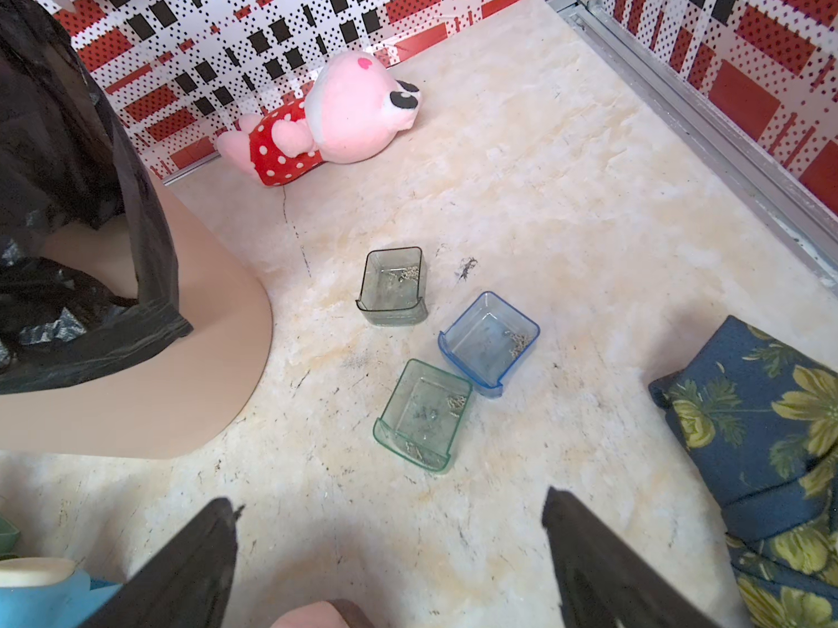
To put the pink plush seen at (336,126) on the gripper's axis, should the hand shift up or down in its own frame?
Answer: For pointing at the pink plush seen at (336,126), the required vertical shift in the gripper frame is up.
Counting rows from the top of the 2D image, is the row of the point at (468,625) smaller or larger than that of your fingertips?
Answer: The row number is larger for the point at (468,625).
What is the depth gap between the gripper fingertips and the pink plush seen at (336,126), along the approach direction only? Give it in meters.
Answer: Roughly 0.328 m.
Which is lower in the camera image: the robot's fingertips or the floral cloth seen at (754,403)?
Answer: In the camera image, the robot's fingertips appear lower than the floral cloth seen at (754,403).
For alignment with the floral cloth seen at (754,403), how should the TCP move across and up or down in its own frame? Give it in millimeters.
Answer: To line the gripper up with the floral cloth seen at (754,403) in its own frame, it should move 189 mm to the right and 37 mm down.
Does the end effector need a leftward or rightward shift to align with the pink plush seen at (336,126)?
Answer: I'm going with left.
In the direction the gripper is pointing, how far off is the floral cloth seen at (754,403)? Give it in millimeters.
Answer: The floral cloth seen at (754,403) is 92 mm ahead.
